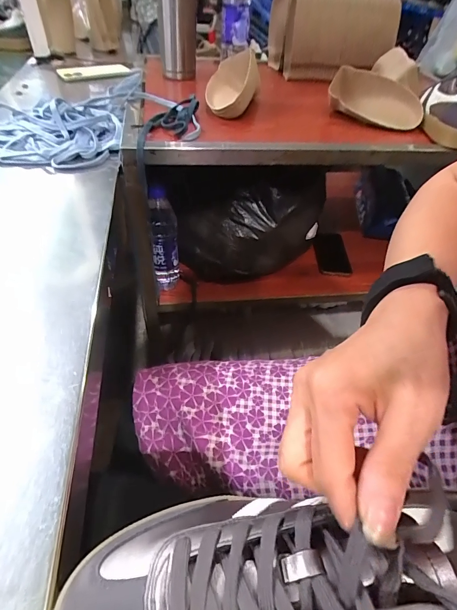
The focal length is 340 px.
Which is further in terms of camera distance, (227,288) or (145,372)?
(227,288)

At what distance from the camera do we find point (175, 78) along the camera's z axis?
0.820 meters

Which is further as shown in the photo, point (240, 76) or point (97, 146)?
point (240, 76)

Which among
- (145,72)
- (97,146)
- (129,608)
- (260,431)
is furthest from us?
(145,72)

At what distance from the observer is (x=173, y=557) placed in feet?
0.575

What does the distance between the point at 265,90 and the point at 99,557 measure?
2.708 feet

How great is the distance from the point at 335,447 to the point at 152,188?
1.780 feet

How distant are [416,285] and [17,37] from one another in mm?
1517

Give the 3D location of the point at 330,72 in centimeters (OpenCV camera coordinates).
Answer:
(25.2, -57.2, 84.8)

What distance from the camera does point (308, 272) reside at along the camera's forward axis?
0.826 m

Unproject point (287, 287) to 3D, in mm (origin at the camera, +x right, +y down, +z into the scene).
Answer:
(137, -40, 793)

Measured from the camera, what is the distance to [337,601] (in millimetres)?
144

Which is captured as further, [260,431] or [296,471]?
[260,431]

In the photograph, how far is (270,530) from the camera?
0.560 feet

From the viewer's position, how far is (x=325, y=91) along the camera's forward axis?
860 mm

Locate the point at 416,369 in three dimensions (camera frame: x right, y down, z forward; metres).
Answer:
(0.090, 0.031, 0.164)

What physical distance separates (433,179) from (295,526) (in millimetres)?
317

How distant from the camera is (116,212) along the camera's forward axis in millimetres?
670

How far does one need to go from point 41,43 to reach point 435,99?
3.346 ft

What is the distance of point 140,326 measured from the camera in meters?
1.223

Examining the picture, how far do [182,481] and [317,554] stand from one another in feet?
0.848

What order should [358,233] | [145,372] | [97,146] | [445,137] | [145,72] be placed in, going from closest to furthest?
[145,372] → [97,146] → [445,137] → [145,72] → [358,233]

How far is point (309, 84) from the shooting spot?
83.7 centimetres
